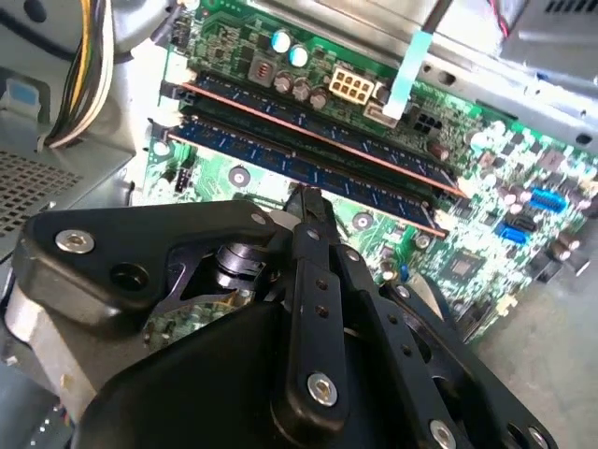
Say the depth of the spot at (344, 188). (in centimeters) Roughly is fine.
~18 cm
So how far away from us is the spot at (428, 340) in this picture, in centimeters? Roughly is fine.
~10 cm
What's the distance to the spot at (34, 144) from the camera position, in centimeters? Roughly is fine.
~18 cm
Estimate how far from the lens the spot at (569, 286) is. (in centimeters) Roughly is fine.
~21 cm
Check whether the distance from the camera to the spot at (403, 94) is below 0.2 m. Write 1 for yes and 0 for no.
1
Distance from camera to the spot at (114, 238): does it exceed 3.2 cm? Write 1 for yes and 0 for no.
1
